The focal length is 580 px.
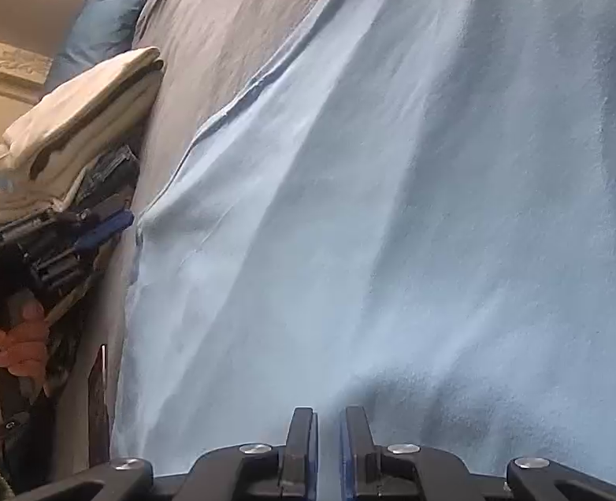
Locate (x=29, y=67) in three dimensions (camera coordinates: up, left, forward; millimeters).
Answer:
(535, 802, 1517)

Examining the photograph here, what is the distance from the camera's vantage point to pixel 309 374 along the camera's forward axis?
0.225 metres

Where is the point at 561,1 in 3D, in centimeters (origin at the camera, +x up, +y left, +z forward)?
(7.4, -7.3, 15.2)

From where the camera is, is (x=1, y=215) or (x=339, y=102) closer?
(x=339, y=102)

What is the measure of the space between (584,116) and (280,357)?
158 mm

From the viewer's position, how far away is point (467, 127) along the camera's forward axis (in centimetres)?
18.0

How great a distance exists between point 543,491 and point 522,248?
0.084 metres

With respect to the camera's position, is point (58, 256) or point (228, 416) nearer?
point (228, 416)

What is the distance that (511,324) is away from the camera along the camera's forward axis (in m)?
0.144

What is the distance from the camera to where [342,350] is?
0.686 feet

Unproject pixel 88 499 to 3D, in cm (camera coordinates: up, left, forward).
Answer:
(-3.7, 3.3, 7.9)

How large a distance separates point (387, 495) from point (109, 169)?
68.4cm

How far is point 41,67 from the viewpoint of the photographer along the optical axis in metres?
1.532

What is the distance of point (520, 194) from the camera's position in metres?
0.156

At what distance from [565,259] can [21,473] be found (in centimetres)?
91.9

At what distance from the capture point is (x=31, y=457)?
2.717 ft

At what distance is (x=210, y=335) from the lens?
12.67 inches

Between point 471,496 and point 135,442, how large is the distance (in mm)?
382

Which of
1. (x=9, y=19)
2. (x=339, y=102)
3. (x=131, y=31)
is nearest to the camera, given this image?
(x=339, y=102)

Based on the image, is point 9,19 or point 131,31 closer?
point 131,31

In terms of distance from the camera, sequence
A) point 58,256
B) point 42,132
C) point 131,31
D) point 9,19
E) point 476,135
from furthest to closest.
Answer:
point 9,19
point 131,31
point 42,132
point 58,256
point 476,135

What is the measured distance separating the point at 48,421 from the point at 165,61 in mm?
578

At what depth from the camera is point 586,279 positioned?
129mm
